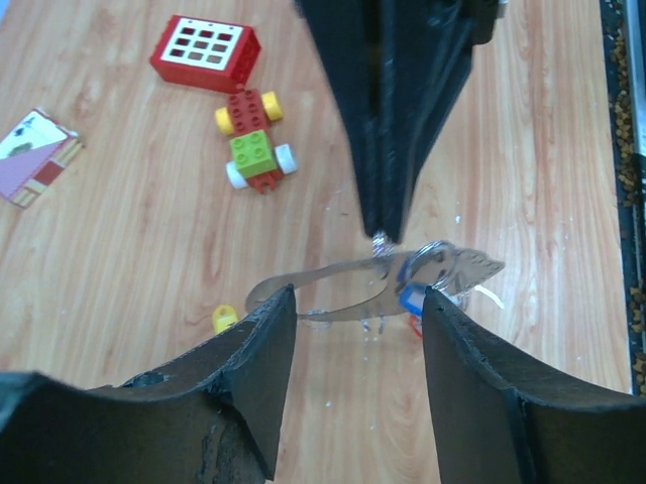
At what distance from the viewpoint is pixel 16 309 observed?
17.48 inches

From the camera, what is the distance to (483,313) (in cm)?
35.4

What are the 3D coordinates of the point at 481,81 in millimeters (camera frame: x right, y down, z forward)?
(158, -160, 422)

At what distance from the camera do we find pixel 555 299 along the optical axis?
34.5 centimetres

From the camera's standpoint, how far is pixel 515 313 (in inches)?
13.72

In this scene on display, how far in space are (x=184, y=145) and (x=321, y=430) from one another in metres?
0.311

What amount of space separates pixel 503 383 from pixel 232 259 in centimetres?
36.1

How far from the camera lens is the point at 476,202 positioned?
38.4 centimetres

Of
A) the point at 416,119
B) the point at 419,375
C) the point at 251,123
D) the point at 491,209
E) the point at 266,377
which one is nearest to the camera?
the point at 266,377

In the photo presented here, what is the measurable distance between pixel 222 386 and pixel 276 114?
0.397m

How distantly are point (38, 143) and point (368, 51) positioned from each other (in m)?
0.474

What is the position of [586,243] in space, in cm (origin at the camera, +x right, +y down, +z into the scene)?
(22.6, 0.1, 35.3)

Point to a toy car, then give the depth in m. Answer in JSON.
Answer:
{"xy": [253, 141], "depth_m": 0.391}

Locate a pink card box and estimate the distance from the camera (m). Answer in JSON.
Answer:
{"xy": [28, 156], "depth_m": 0.475}

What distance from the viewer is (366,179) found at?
0.139m

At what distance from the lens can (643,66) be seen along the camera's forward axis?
39.1 cm

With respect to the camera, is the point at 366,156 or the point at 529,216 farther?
the point at 529,216

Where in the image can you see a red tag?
(416, 325)

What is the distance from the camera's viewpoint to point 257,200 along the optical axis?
42.9 cm

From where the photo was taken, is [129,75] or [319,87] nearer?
[319,87]

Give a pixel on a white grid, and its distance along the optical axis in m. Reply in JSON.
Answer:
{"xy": [205, 52], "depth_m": 0.457}
